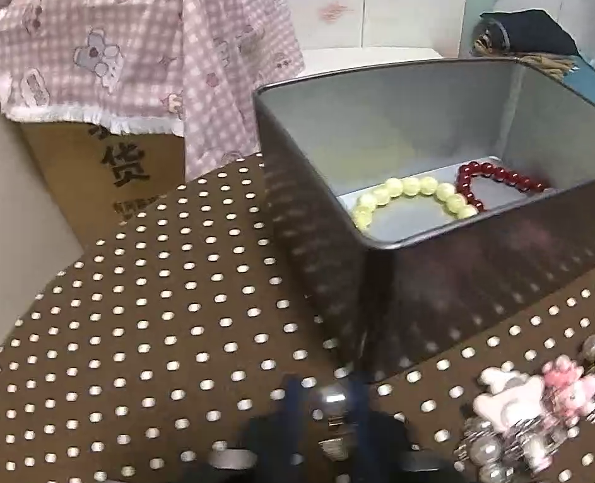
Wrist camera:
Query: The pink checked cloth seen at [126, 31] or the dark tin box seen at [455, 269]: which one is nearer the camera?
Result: Should be the dark tin box.
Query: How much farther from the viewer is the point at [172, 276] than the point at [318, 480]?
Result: 2.6 inches behind.
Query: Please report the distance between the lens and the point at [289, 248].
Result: Somewhere near 6.5 inches.
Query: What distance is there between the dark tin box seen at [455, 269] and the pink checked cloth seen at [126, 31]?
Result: About 25.3 inches, straight-line.
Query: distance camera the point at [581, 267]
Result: About 5.4 inches from the camera.
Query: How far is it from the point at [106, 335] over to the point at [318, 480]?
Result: Roughly 4.2 inches.
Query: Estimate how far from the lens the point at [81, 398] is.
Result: Roughly 5.1 inches from the viewpoint.
